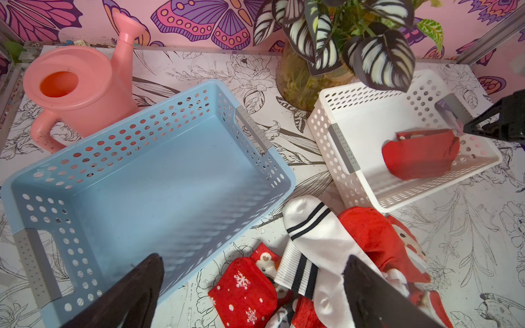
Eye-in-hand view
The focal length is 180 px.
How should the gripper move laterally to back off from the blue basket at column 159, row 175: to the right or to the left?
right

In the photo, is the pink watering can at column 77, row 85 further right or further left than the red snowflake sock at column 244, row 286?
left

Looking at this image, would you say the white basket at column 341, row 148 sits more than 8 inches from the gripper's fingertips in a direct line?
yes

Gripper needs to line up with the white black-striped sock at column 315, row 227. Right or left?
right

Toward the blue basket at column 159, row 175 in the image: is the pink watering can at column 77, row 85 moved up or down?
down

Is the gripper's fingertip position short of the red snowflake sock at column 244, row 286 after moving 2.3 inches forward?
yes

